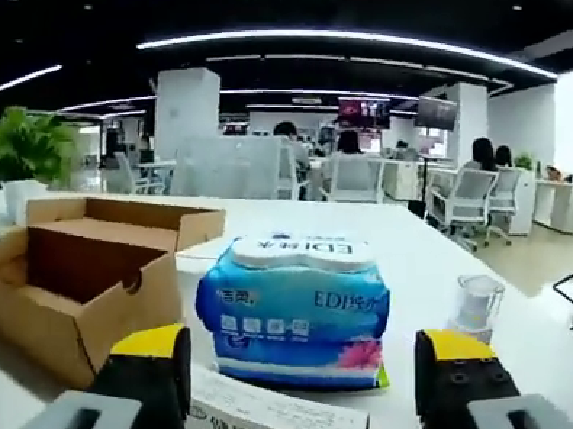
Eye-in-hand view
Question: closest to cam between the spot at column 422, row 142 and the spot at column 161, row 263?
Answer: spot at column 161, row 263

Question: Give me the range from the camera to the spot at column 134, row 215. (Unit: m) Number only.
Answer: 0.48

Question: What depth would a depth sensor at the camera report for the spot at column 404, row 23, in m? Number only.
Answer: 2.92

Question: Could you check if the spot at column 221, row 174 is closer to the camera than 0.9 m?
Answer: No.

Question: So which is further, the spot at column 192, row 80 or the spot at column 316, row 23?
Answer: spot at column 192, row 80

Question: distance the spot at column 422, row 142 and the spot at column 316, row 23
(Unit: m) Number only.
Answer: 1.96

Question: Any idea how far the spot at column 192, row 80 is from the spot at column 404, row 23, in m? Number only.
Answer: 3.62

